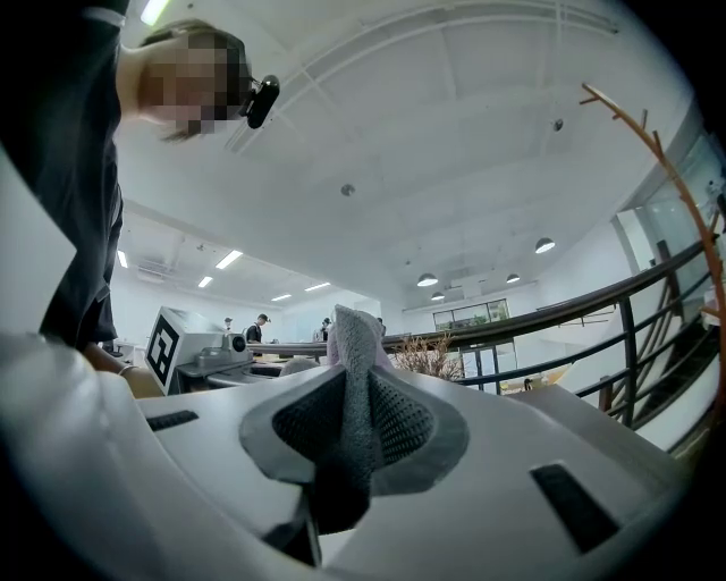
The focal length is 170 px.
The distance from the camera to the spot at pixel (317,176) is 2.62 m.
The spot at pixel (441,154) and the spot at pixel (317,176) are 2.16 m apart.
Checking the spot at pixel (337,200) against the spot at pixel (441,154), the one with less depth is the spot at pixel (441,154).
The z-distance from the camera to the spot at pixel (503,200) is 3.11 m.
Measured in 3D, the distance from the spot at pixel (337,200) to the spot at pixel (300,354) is 2.99 m.
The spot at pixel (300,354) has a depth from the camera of 1.14 m.
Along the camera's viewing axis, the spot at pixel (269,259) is 2.31 m out.
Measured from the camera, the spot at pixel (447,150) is 2.24 m away.
